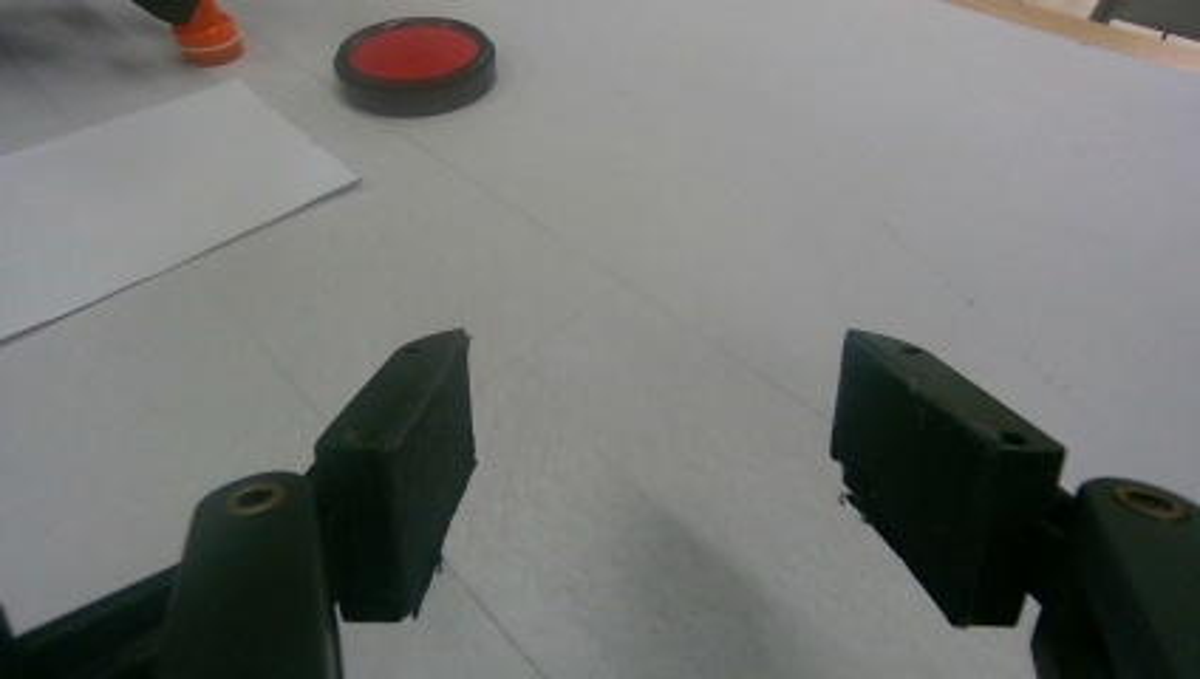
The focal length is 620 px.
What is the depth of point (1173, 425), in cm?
16.0
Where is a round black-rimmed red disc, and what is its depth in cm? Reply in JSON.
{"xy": [414, 63], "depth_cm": 26.0}
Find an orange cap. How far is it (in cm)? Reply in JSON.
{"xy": [205, 35], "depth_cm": 27.3}
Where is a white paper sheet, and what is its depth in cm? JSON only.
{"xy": [125, 196], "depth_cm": 21.6}
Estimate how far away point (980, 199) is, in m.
0.224
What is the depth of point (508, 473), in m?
0.148
